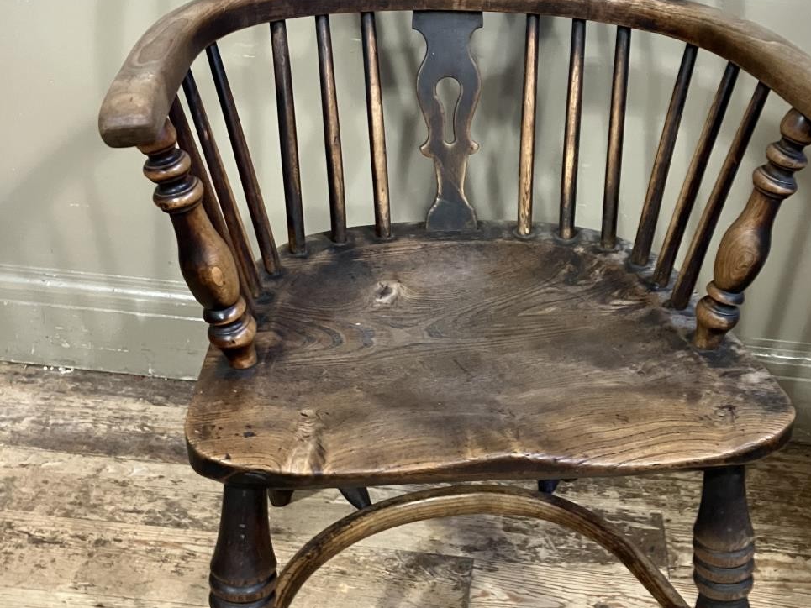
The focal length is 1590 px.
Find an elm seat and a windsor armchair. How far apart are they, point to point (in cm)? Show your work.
Elm seat: at (474, 371), depth ≈ 131.1 cm
Windsor armchair: at (453, 281), depth ≈ 144.6 cm
Difference in the image plane ≈ 7.7 cm
Depth difference = 144.6 - 131.1 = 13.5 cm
Total distance = √(difference in the image plane² + depth difference²) = √(7.7² + 13.5²) = 15.5 cm
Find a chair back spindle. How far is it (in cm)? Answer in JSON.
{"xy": [534, 21], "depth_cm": 150.6}
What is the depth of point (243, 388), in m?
1.27
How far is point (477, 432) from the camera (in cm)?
123.0
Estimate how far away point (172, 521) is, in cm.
171.4
